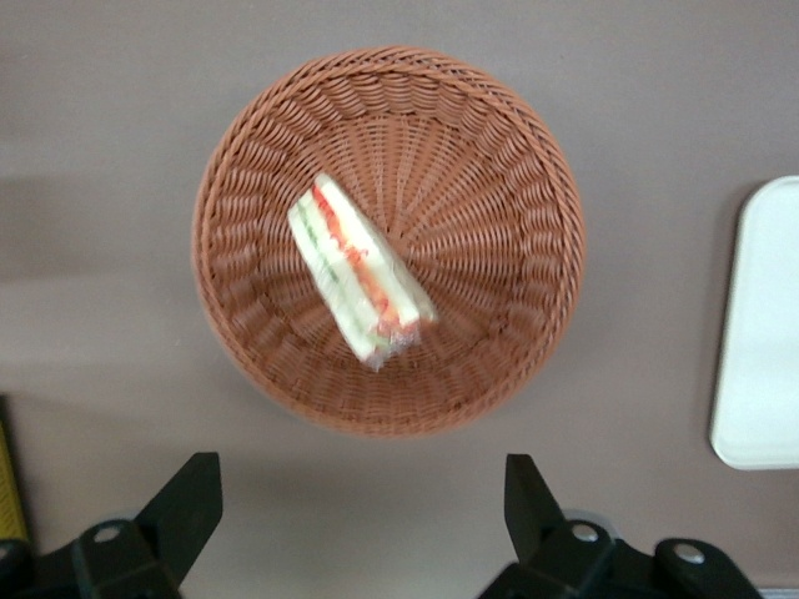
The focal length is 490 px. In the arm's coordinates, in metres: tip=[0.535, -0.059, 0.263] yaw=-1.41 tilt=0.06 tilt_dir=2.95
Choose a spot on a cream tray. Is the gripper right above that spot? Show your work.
Cream tray: at (762, 323)
Spot straight below the gripper: (386, 343)
Gap right in the picture ≈ 0.326 m
Gap up in the picture ≈ -0.022 m, ignoring height (the point only appears above the landing spot because of the viewpoint)
Picture right, in the arm's axes = (cos(yaw), sin(yaw)) = (cos(-1.41), sin(-1.41)) = (0.160, -0.987)
Picture up, in the arm's axes = (-sin(yaw), cos(yaw)) = (0.987, 0.160)
Move = gap right · picture right + gap up · picture up = 0.326 · (0.160, -0.987) + (-0.022) · (0.987, 0.160) = (0.030, -0.325) m
Target = tip + move = (0.535, -0.059) + (0.030, -0.325) = (0.565, -0.384) m
Distance to move = √(0.030² + (-0.325)²) = 0.326 m
Lined up (within 0.02 m)? 0.326 ≥ 0.02, so no
